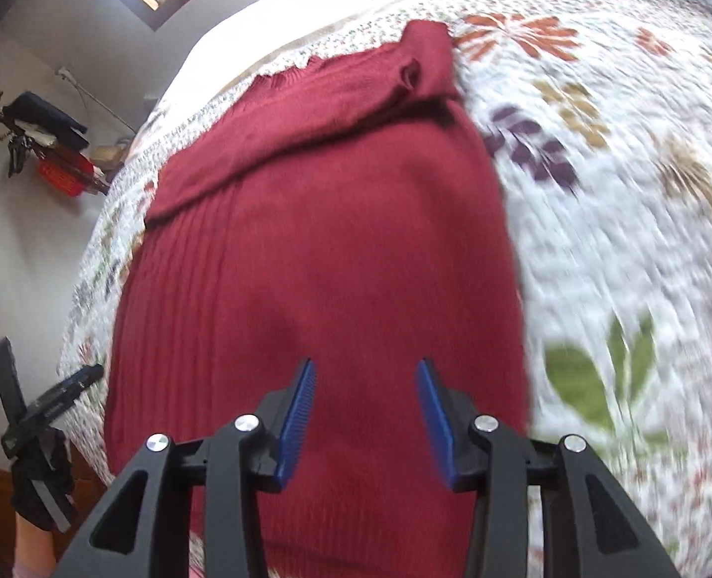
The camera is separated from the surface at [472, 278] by 16.6 centimeters.
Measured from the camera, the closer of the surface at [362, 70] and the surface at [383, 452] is the surface at [383, 452].
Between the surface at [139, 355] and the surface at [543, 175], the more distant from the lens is the surface at [139, 355].
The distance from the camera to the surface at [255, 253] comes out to 25.8 centimeters.
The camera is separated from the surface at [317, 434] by 18.1 centimeters.
